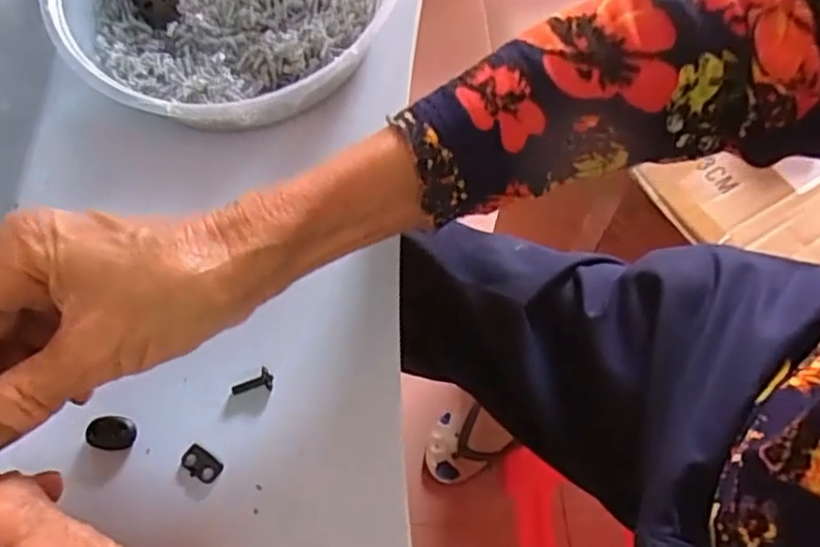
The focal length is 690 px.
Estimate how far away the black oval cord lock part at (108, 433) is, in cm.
31.0
